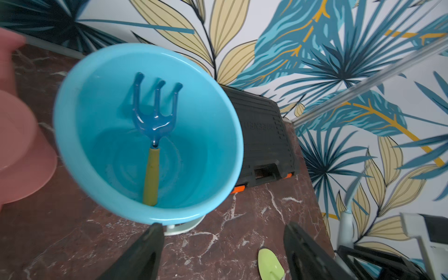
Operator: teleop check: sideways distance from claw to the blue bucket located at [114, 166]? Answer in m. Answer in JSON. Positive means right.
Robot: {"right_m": -0.200}
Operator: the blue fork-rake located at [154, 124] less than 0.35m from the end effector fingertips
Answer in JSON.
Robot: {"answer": true}
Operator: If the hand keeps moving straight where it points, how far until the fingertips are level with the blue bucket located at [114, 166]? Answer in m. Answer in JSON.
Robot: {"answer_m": 0.172}
